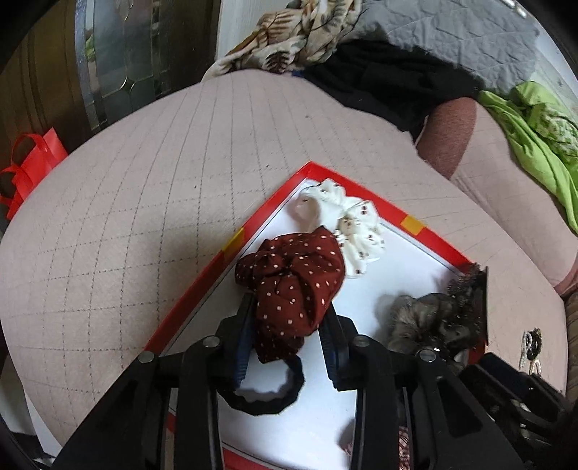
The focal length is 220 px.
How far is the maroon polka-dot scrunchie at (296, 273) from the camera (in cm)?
11.4
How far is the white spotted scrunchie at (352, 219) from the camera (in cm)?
19.1
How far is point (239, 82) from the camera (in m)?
0.417
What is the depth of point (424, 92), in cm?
35.3
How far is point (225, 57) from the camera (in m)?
0.441
